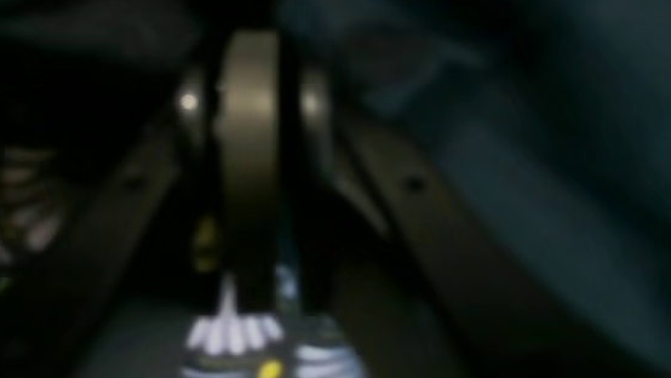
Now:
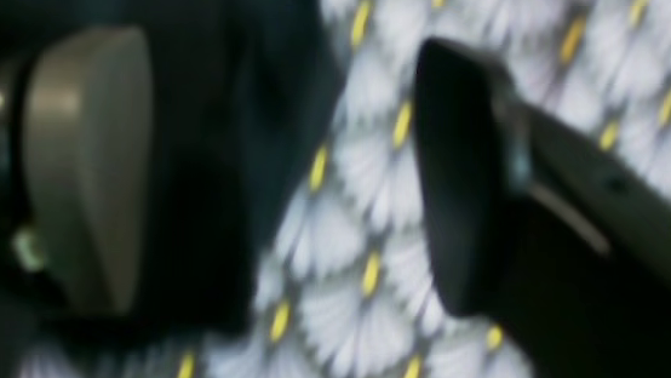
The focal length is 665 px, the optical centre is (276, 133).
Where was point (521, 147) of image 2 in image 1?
on the gripper
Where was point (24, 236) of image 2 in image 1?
on the gripper
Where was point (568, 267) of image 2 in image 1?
on the gripper
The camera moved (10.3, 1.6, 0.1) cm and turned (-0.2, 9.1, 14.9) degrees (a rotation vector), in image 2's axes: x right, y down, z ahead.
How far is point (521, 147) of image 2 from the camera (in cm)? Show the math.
In image 1: it moves with the camera, so can't triangulate
Depth by eye ≈ 8.1 cm
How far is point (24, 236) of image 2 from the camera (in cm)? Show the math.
In image 1: it moves with the camera, so can't triangulate
Depth by eye ≈ 8.3 cm
